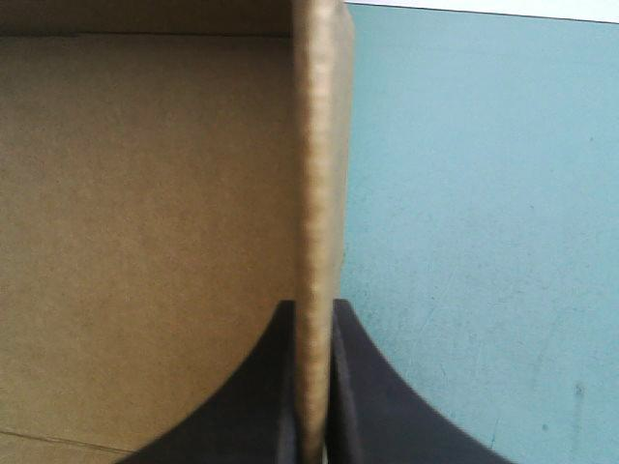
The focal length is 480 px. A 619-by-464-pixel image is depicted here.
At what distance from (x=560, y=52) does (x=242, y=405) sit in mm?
510

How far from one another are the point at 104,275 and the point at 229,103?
0.277ft

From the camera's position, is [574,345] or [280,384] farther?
[574,345]

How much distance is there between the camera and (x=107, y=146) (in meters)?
0.179

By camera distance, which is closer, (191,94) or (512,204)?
(191,94)

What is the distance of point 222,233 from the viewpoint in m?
0.178

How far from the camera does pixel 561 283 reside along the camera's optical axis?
384 millimetres

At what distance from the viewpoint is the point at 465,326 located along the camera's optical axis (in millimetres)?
378

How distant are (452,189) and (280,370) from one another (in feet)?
1.211

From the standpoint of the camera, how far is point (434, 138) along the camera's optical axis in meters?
0.449

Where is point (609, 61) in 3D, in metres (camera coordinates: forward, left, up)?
(0.464, -0.290, 0.143)

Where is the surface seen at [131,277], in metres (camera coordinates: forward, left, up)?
(0.187, 0.069, -0.027)

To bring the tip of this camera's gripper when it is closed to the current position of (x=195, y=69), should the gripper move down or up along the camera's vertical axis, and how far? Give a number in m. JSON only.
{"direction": "up", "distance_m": 0.082}

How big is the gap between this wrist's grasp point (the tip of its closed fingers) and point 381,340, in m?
0.274

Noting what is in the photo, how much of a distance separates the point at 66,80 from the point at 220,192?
70 millimetres

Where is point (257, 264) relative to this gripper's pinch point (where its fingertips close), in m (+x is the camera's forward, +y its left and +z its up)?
(0.056, 0.020, 0.012)

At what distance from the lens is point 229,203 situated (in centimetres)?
17.6

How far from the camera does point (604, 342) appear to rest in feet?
1.189

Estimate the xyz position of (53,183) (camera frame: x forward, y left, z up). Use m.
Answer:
(0.185, 0.098, 0.010)

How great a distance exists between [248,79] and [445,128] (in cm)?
32.4

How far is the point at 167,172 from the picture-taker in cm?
17.8

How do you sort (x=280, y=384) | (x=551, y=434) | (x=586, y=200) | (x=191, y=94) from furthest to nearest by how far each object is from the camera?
1. (x=586, y=200)
2. (x=551, y=434)
3. (x=191, y=94)
4. (x=280, y=384)

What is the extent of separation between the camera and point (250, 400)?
0.075 m

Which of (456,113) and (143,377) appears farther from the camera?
(456,113)

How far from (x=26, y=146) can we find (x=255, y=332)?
0.370 feet

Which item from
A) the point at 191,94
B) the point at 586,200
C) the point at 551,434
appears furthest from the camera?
the point at 586,200

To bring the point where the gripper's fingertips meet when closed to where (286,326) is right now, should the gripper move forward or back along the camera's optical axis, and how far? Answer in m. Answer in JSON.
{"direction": "back", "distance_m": 0.020}
